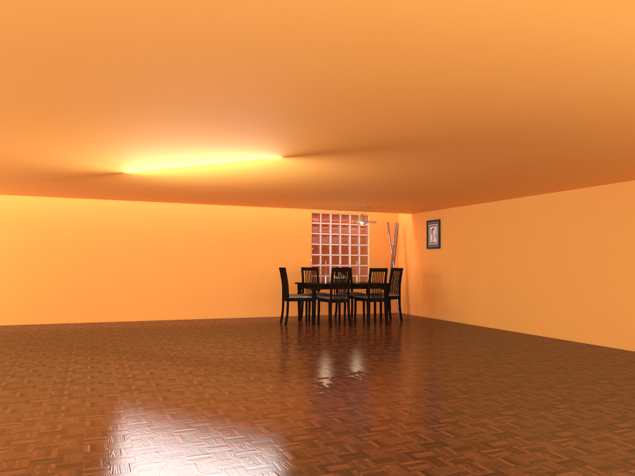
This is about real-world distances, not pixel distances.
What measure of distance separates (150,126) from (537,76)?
2.26 m

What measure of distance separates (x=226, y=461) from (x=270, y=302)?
645cm

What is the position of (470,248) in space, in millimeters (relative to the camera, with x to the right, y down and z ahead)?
(2205, 147, 7900)

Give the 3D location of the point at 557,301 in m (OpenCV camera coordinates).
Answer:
(2.80, 0.74, 6.41)

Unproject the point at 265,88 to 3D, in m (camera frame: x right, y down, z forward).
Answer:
(-0.25, -0.74, 2.70)

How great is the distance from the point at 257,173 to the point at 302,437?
10.1ft

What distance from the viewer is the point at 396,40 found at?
212cm

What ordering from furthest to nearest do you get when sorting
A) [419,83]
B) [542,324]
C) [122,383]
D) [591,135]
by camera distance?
[542,324], [122,383], [591,135], [419,83]

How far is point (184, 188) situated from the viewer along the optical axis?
6.32 m

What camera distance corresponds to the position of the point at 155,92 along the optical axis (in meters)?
2.77

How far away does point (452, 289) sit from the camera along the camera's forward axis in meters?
8.28

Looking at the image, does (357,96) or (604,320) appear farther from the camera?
(604,320)

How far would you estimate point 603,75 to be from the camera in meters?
2.48

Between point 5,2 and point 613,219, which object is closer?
point 5,2

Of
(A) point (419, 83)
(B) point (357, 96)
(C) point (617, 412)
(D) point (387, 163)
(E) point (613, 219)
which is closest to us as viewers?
(A) point (419, 83)

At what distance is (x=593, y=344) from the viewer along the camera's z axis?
19.5 ft

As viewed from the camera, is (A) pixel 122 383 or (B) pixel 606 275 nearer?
(A) pixel 122 383

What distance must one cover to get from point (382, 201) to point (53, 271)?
4.68 meters

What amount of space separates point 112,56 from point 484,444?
2423 millimetres

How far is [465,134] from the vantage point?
364cm

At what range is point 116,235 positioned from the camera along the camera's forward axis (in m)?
7.97

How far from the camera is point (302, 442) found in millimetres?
2634

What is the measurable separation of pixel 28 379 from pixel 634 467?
151 inches
